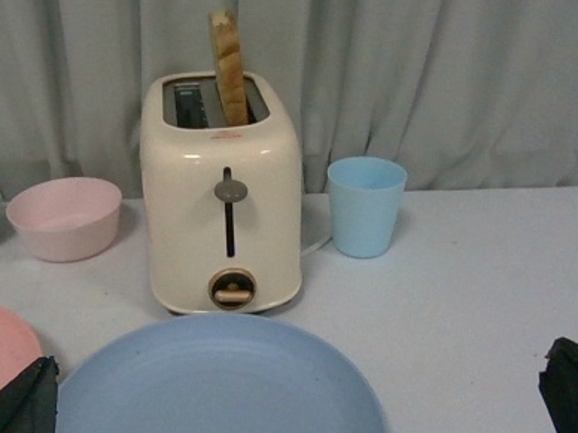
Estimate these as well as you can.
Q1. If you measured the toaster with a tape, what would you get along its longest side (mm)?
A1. ~180 mm.

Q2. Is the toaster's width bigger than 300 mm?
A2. No.

